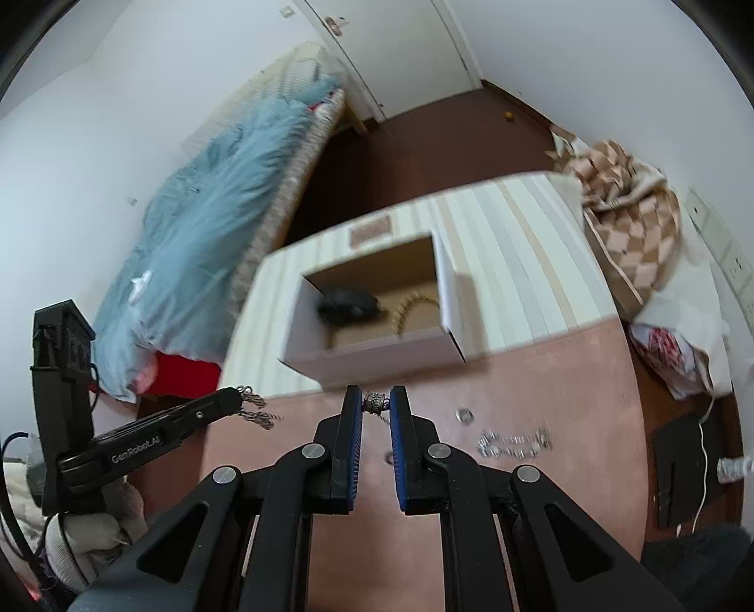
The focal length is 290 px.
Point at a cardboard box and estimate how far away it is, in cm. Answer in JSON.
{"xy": [354, 353], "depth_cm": 26.6}
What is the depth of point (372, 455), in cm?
27.0
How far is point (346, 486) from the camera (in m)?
0.065
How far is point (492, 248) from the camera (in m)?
0.329
